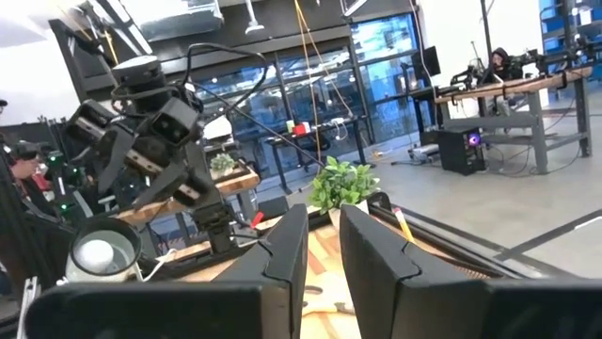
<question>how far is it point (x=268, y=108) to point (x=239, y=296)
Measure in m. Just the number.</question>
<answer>4.81</answer>
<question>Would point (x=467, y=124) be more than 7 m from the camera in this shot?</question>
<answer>no</answer>
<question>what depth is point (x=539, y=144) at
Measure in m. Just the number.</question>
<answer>2.79</answer>
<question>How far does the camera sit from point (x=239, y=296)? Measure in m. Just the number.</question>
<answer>0.03</answer>
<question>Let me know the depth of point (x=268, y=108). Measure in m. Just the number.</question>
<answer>4.74</answer>
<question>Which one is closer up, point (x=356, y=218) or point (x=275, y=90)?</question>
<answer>point (x=356, y=218)</answer>
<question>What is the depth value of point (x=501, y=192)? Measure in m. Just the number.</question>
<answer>2.65</answer>
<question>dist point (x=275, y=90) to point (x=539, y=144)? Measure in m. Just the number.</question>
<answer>3.34</answer>
